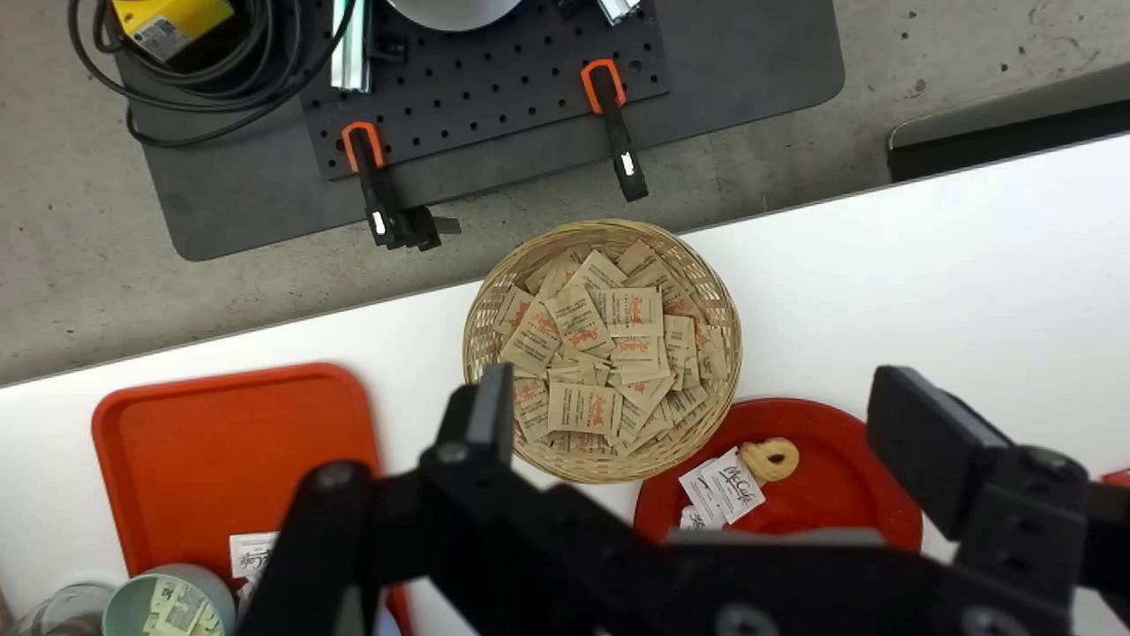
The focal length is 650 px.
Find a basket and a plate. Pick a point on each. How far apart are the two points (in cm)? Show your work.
Basket: at (726, 328), depth ≈ 51.0 cm
Plate: at (847, 495), depth ≈ 61.9 cm
Offset in the image plane ≈ 21.5 cm
Depth offset = 61.9 - 51.0 = 10.9 cm
Distance = sqrt(offset in the image plane^2 + depth offset^2) = sqrt(21.5^2 + 10.9^2) = 24.1 cm
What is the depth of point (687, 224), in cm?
136.1
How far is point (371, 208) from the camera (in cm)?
52.3
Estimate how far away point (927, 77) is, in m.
1.228
